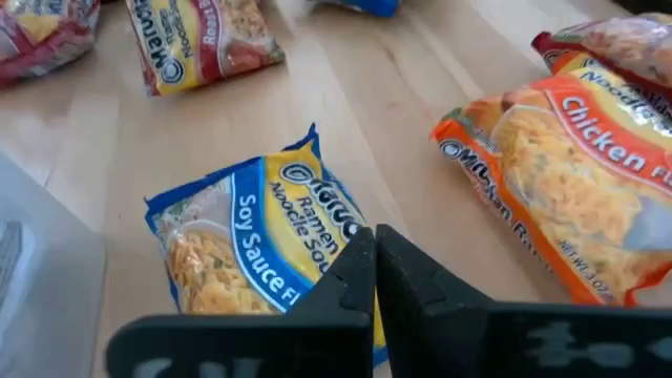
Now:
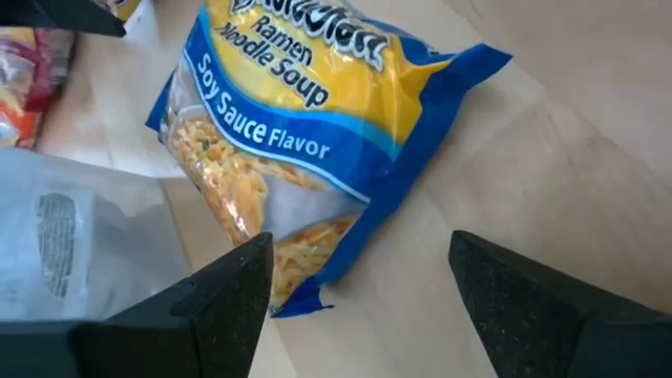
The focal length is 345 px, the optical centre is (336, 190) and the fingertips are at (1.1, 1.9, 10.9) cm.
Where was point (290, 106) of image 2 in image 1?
[309, 277]
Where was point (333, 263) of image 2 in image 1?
out of view
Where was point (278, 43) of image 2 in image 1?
[313, 224]
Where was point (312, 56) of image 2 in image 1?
[337, 250]
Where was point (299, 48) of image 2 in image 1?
[328, 238]
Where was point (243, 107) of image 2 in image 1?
[267, 254]
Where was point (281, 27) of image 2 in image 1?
[319, 214]
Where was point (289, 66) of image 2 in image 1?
[317, 247]
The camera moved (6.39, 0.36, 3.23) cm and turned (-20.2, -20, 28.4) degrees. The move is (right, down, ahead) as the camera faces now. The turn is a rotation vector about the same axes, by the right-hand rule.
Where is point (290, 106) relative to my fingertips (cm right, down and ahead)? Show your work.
In image 1: (309, 277)
Lens distortion: small
Corrected for the turn = (309, 277) rotated by (20.2, 20, -28.4) degrees = (443, 130)
Disparity in x = 443 - 290 = 153 px
Pixels from centre = 443 - 336 = 107 px
Depth = (focal length * move right - pixels from centre * move ahead) / disparity = (345 * 6.39 - 107 * 3.23) / 153 = (2204.55 - 345.61) / 153 = 1858.94 / 153 = 12.1 cm
Right of the camera = (x - centre x) * depth / focal length = (290 - 336) * 12.1 / 345 = -1.6 cm
Down from the camera = (y - centre y) * depth / focal length = (106 - 190) * 12.1 / 345 = -2.9 cm
Offset = (right, down, depth) - fingertips = (-1.6, -2.9, 12.1) - (1.1, 1.9, 10.9) = (-2.7, -4.8, 1.2) cm
Would closing now pinch that exact spot? no
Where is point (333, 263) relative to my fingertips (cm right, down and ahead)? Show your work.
In image 1: out of view, so can't triangulate
Estimated depth: about 11.8 cm
Right of the camera = (x - centre x) * depth / focal length = (333 - 336) * 11.8 / 345 = -0.1 cm
Down from the camera = (y - centre y) * depth / focal length = (263 - 190) * 11.8 / 345 = 2.5 cm
Offset = (right, down, depth) - fingertips = (-0.1, 2.5, 11.8) - (1.1, 1.9, 10.9) = (-1.2, 0.6, 0.9) cm
Would closing now pinch that exact spot? maybe
